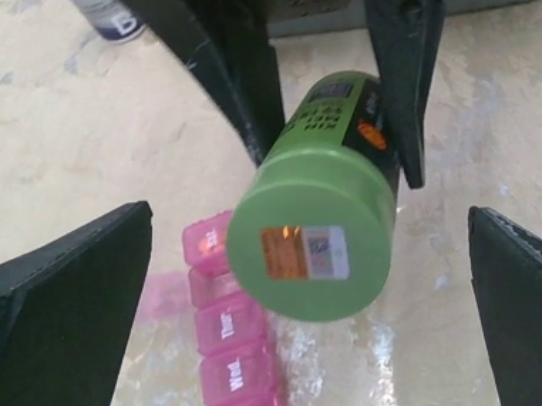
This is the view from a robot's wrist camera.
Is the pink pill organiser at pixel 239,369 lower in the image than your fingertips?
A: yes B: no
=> A: yes
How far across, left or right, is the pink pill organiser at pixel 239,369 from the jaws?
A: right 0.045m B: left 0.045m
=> B: left 0.045m
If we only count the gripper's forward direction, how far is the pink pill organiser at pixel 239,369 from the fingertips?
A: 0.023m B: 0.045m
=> A: 0.023m
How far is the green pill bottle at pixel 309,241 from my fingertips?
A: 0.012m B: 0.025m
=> A: 0.012m
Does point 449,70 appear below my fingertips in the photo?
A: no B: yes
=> A: no
